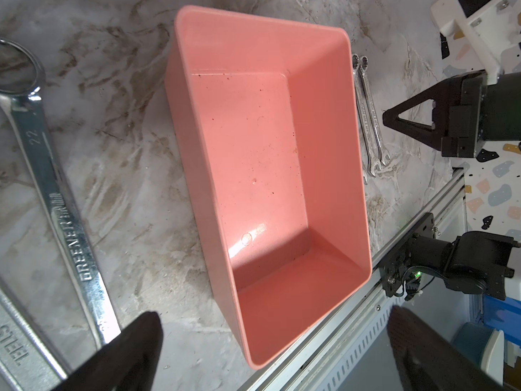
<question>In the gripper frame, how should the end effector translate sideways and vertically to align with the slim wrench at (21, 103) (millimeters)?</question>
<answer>164 millimeters left, 62 millimeters up</answer>
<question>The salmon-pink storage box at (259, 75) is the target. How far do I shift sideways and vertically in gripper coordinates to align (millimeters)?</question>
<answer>17 millimeters left, 70 millimeters up</answer>
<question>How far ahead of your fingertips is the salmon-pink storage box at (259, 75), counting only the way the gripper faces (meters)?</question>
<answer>0.213 meters</answer>
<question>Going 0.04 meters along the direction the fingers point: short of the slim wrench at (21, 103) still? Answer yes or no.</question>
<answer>yes</answer>
